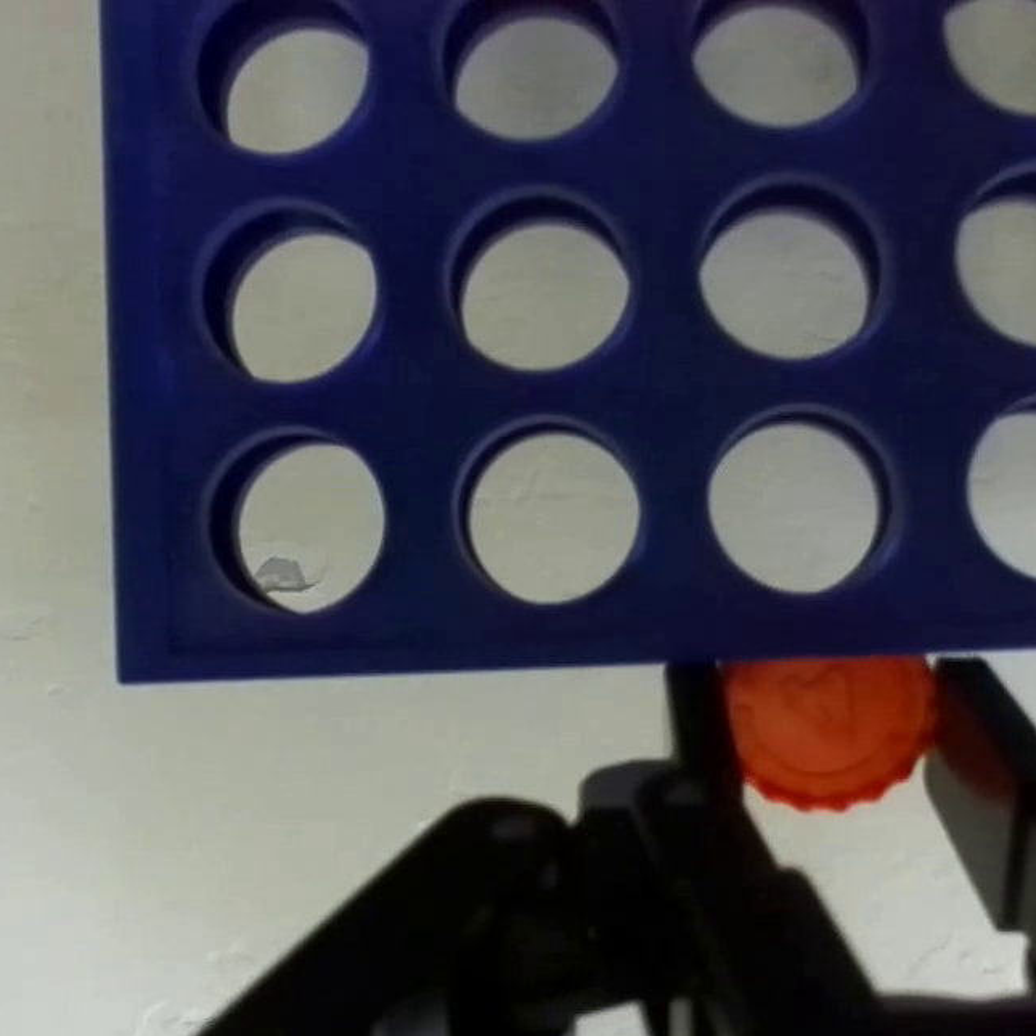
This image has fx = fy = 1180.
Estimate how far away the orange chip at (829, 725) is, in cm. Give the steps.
Physical span ~ 2.0 cm
Edges: (827, 661), (833, 808)
Span in pixels = sqrt((833 - 827)**2 + (808 - 661)**2) = 147 px
Distance = focal length * physical span / span in pixels = 1180 * 2.0 / 147 = 16.1 cm
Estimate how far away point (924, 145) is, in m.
0.158
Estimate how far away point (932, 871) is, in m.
0.317
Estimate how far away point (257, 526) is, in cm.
29.3
